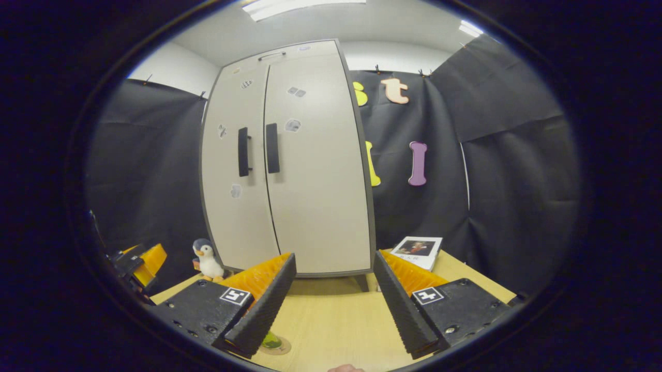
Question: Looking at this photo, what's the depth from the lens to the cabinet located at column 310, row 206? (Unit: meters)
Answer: I'd estimate 0.411 m.

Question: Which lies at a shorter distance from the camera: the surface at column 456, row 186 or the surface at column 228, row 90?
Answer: The closer one is the surface at column 228, row 90.

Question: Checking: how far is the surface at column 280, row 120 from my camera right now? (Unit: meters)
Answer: Roughly 0.391 m from the viewpoint.

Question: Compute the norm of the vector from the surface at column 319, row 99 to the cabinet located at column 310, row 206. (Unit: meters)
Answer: It comes to 0.327 m.

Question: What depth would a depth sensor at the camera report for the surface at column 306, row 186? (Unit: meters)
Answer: Its depth is about 0.406 m.

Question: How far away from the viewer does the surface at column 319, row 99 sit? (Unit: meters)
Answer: 0.385 m, roughly.

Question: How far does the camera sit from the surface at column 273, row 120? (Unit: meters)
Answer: 0.395 m.

